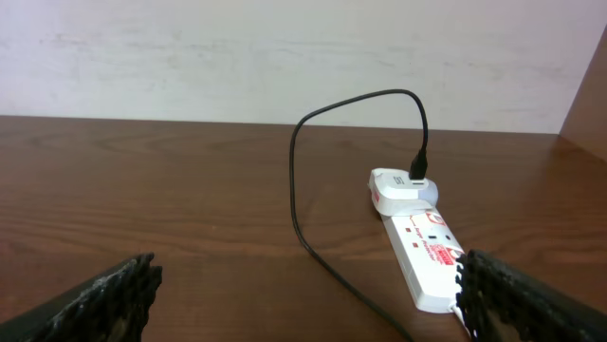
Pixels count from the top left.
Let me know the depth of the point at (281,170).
47.5cm.
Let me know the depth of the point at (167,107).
59.7cm.
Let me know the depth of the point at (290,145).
53.7cm.
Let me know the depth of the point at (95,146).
53.2cm.
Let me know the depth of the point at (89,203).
39.6cm.
